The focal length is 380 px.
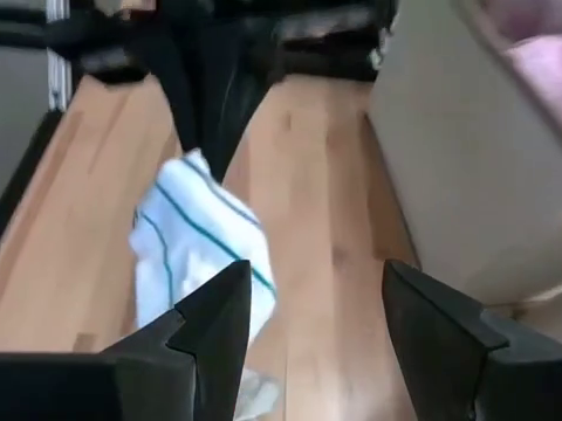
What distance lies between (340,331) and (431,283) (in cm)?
26.7

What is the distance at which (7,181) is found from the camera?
398 millimetres

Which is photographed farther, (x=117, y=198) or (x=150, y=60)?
(x=117, y=198)

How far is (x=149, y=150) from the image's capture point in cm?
43.5

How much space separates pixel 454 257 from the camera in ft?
1.066

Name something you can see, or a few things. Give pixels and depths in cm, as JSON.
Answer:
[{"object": "held sock", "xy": [204, 250], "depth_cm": 16.1}]

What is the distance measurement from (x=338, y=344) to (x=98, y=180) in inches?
11.66

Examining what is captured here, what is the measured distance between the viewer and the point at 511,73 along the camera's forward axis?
0.816 ft

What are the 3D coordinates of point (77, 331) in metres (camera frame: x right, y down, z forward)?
(-0.170, 0.102, 0.314)

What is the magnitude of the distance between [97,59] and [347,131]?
1.066 ft

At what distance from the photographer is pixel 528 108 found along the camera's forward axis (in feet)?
0.780

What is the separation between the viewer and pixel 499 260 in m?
0.279

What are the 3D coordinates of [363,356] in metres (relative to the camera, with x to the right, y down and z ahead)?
(0.071, 0.125, 0.325)

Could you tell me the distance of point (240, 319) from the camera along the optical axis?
3.47 inches

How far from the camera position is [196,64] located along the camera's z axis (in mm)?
193

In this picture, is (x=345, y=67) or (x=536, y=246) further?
(x=345, y=67)

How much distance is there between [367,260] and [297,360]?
0.400 ft

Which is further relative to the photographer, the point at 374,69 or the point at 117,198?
the point at 374,69
